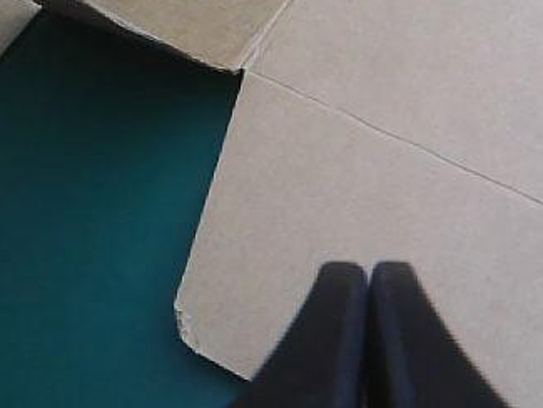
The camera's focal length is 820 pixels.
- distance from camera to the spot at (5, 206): 31.5 cm
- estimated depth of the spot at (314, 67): 32.1 cm
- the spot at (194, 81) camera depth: 32.6 cm
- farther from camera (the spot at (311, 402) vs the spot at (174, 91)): the spot at (174, 91)
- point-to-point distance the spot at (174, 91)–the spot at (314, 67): 5.6 cm
